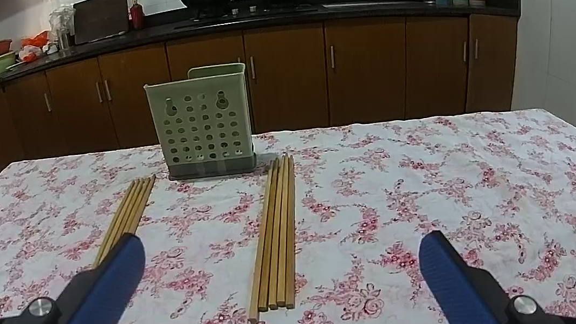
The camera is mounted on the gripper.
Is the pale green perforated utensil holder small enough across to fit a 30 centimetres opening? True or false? true
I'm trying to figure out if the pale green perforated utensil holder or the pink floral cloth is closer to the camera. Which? the pink floral cloth
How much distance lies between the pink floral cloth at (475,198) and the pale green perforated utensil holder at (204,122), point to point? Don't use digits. thirty-five centimetres
